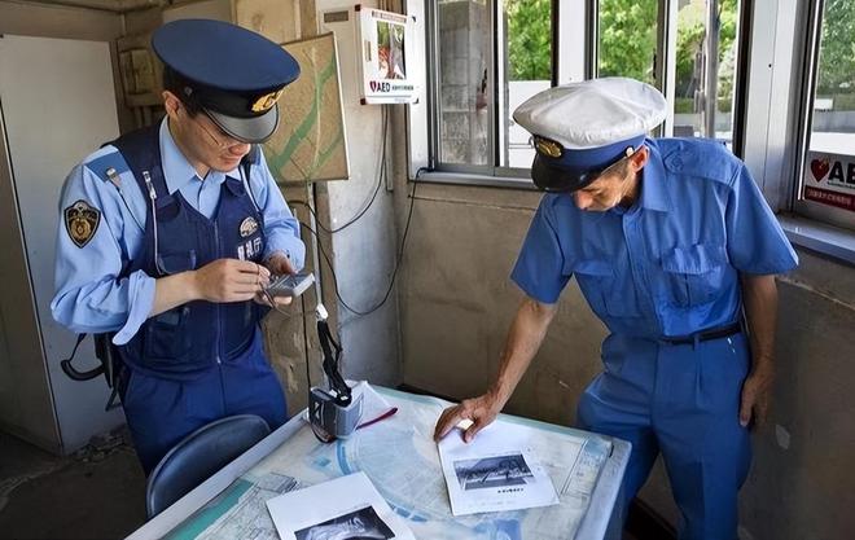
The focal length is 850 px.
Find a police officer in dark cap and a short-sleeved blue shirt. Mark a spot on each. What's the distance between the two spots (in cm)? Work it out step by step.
Police officer in dark cap: at (187, 237), depth ≈ 189.6 cm
Short-sleeved blue shirt: at (660, 245), depth ≈ 182.2 cm
Gap in the image plane ≈ 103.5 cm
Depth gap = 189.6 - 182.2 = 7.4 cm
Total distance = sqrt(gap in the image plane^2 + depth gap^2) = sqrt(103.5^2 + 7.4^2) = 103.8 cm
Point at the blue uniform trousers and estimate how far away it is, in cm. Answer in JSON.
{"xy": [200, 402], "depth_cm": 198.3}
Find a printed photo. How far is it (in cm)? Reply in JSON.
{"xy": [492, 472], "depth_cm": 169.7}
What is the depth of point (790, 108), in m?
2.236
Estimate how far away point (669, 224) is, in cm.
181.3
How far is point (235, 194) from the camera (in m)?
1.999
